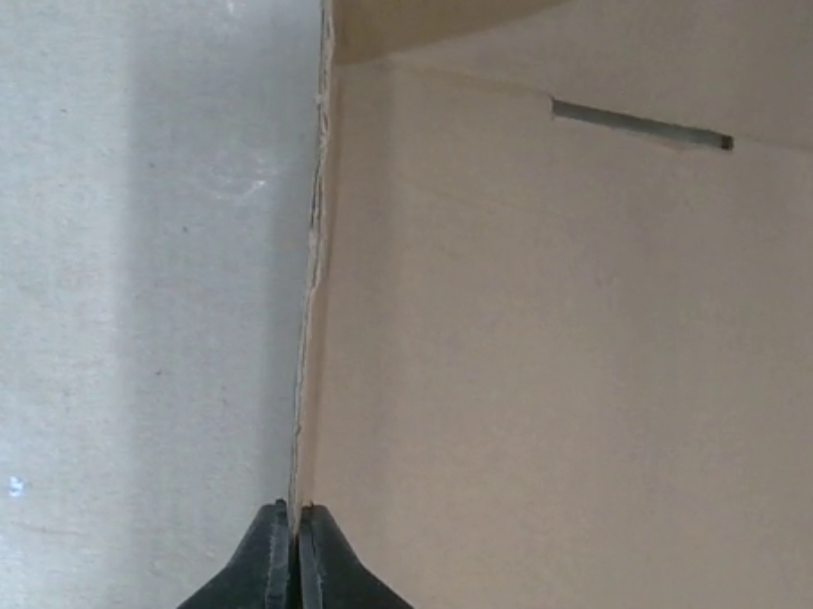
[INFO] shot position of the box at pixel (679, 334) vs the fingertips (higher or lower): Higher.
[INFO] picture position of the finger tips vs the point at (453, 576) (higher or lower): Higher.
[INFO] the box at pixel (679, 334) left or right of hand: Right.
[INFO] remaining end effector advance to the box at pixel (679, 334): 77mm.
